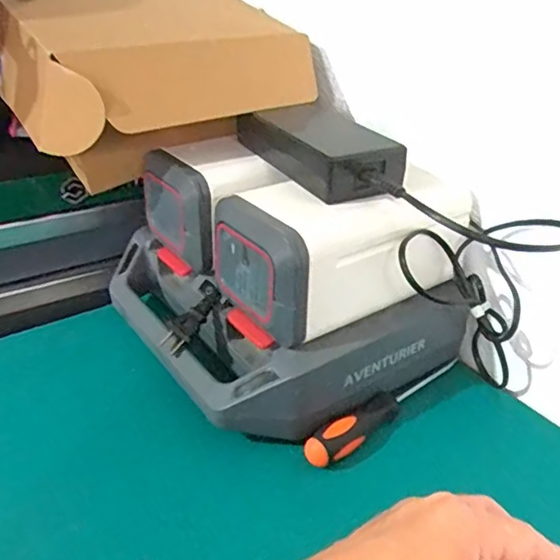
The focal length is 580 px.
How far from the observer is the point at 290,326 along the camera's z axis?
1.371 feet

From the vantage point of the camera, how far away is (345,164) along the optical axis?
425mm

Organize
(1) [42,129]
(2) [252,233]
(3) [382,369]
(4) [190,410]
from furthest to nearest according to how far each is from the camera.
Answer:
(4) [190,410]
(1) [42,129]
(3) [382,369]
(2) [252,233]

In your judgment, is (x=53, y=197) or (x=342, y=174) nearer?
(x=342, y=174)

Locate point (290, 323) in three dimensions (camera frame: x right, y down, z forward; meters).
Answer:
(0.007, 0.031, 0.417)

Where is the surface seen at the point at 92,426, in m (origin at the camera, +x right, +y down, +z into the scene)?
(-0.183, 0.143, 0.570)

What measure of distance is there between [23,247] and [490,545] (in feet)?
1.82

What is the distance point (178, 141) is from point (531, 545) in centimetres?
42.1

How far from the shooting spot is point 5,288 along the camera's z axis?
63.9 cm

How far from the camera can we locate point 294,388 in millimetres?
419

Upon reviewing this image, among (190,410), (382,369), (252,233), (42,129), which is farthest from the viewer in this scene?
(190,410)

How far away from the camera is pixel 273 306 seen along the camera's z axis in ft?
1.37

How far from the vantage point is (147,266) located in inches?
22.93

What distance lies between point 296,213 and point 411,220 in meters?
0.10

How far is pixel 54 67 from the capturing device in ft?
1.55

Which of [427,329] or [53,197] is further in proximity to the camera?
[53,197]

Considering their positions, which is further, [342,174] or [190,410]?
[190,410]

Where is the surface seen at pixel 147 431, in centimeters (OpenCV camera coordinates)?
(-13.3, 15.2, 58.5)

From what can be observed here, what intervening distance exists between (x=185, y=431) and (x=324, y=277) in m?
0.27

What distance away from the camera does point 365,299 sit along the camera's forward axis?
451mm

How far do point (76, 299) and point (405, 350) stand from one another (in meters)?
0.41

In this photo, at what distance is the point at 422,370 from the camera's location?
51.0 centimetres

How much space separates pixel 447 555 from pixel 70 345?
430mm
